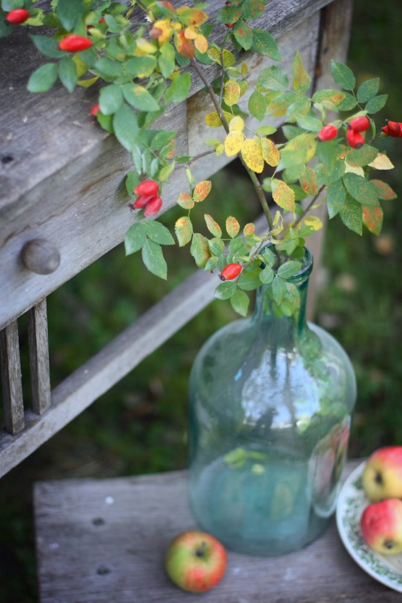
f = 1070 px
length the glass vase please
0.340 m
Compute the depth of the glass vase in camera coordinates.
1.159 m
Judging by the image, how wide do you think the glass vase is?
0.173 m
